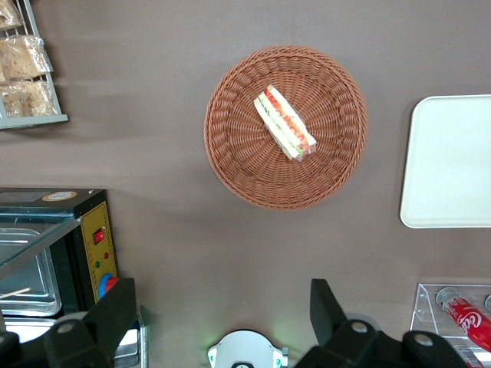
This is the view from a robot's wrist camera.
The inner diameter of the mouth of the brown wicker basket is 27.4 centimetres.
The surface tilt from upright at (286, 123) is 48 deg.
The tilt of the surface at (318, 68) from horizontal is 64 deg.
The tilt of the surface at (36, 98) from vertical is 78 deg.
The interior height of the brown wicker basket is 4.8 centimetres.
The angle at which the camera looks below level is 73 deg.
